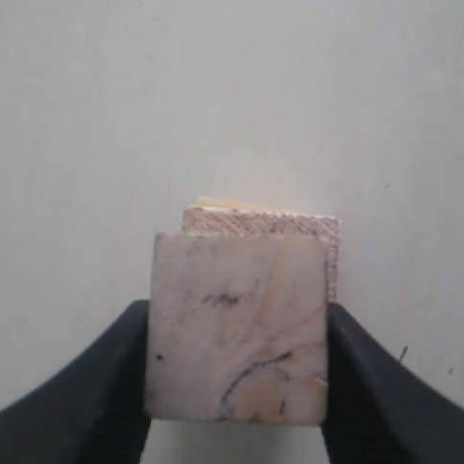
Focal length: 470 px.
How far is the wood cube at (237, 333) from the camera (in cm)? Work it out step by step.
True size ≈ 3.6 cm
Opposite edges: (235, 419), (240, 237)
Size in pixels = √((240 − 235)² + (419 − 237)²) = 182 px
Depth = focal length × true size / size in pixels = 470 × 3.6 / 182 = 9.3 cm
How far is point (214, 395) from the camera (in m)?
0.075
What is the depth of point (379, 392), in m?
0.080
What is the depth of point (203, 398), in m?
0.075
